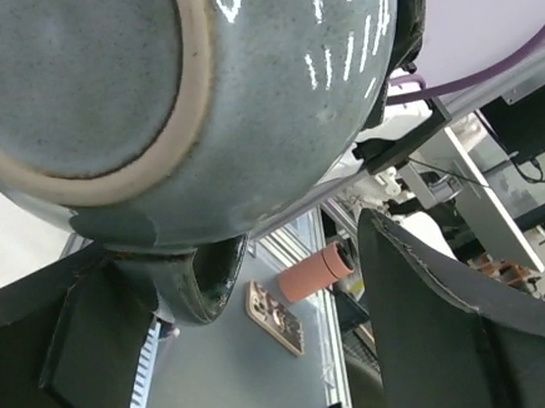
Which way should the end effector shift to line up with the mug @ (147,44), left or right?
Answer: left
